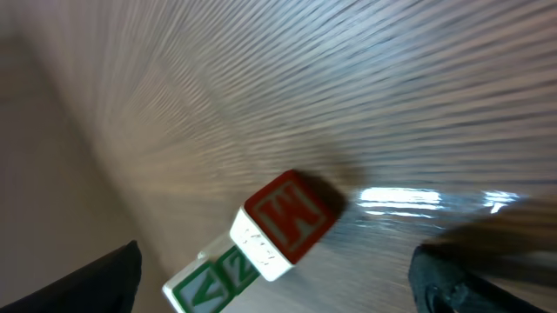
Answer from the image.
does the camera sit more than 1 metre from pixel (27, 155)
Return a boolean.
false
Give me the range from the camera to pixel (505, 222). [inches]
It's roughly 2.8 inches from the lens.
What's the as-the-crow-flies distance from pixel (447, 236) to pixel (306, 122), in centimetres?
Straight line: 5.7 centimetres.
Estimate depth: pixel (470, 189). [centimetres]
It's 7.2 centimetres away.
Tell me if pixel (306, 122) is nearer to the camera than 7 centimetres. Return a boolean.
false
